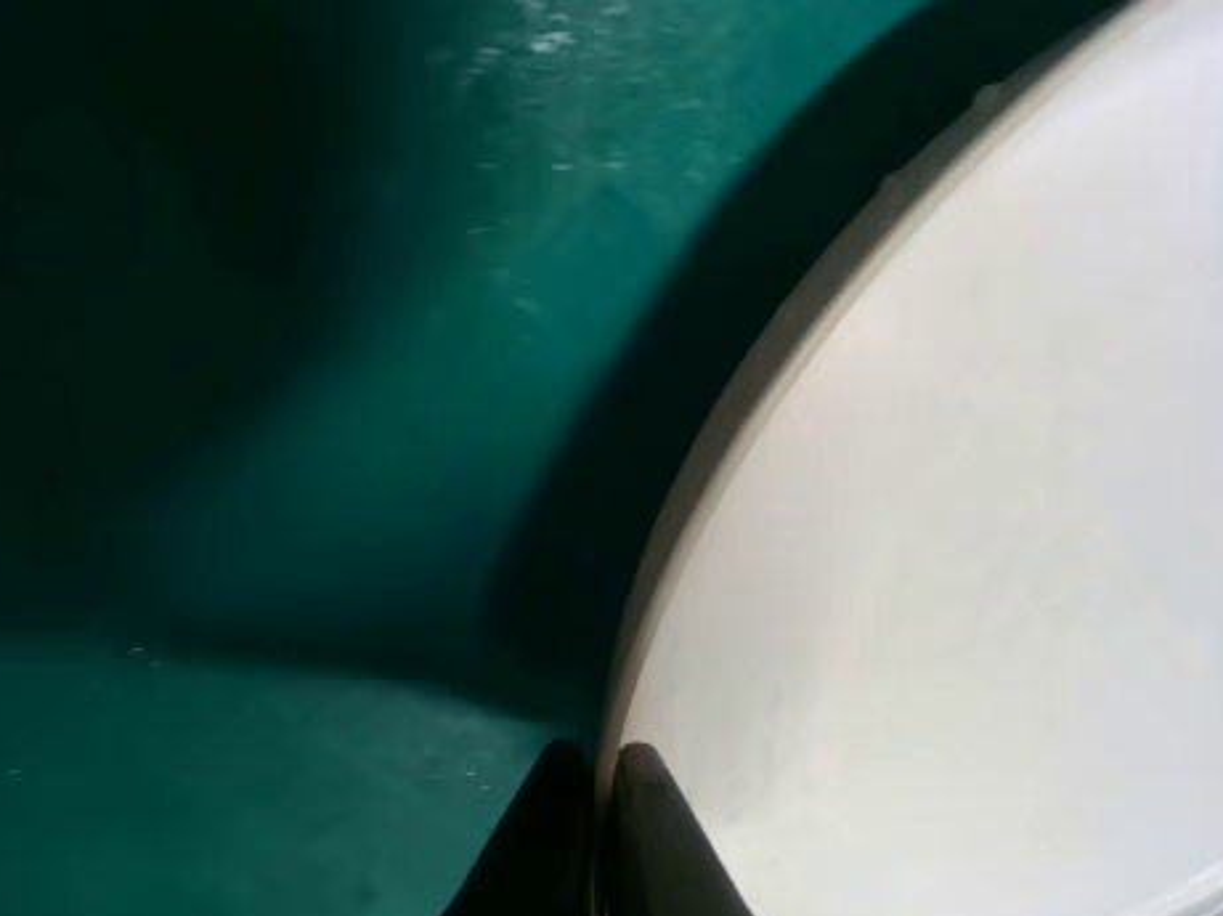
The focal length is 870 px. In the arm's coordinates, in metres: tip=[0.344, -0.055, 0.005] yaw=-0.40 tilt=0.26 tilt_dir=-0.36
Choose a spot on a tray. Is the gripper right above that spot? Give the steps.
Tray: at (1020, 479)
Going straight down, the gripper lands at: (569, 726)
Offset right in the image ~ 0.053 m
Offset up in the image ~ 0.029 m
Image right, in the arm's axes = (cos(yaw), sin(yaw)) = (cos(-0.40), sin(-0.40)) = (0.921, -0.389)
Image up, in the arm's axes = (-sin(yaw), cos(yaw)) = (0.389, 0.921)
Move = offset right * image right + offset up * image up = 0.053 * (0.921, -0.389) + 0.029 * (0.389, 0.921) = (0.060, 0.006) m
New position = tip + move = (0.344, -0.055) + (0.060, 0.006) = (0.404, -0.049) m
Distance to move = sqrt(0.060**2 + 0.006**2) = 0.060 m
Lined up (within 0.02 m)? 0.060 >= 0.02, so no
